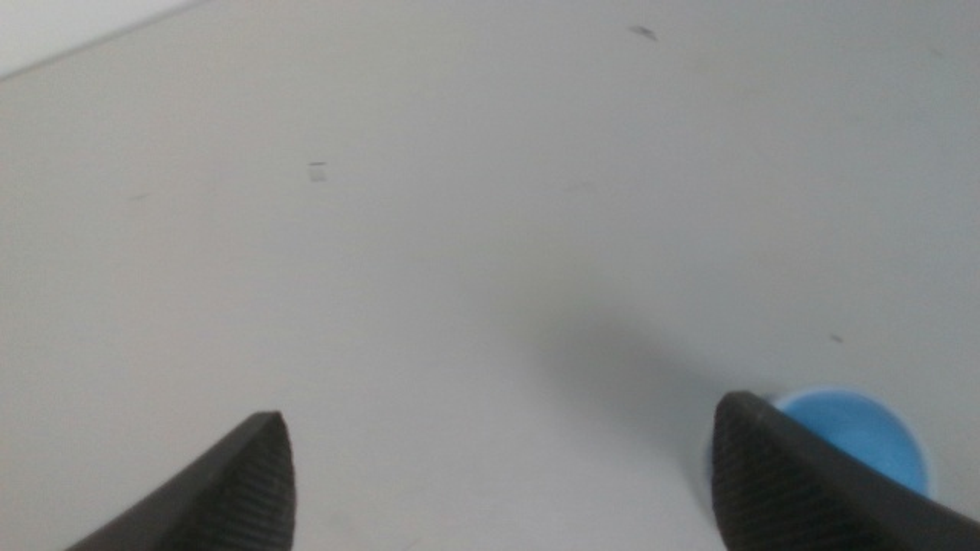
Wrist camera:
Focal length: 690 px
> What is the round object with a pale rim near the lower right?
A blue cup-like object
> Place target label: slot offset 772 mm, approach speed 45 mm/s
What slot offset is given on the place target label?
772 mm
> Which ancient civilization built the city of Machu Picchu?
The Inca civilization built Machu Picchu.
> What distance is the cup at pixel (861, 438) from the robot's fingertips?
About 310 millimetres from the cup at pixel (861, 438).
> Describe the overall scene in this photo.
The photo looks down on a plain, light grey surface with a few small dark marks and a soft shadow. Two dark gripper fingers reach in from the bottom edge. A round blue object with a paler rim sits by the right-hand finger.
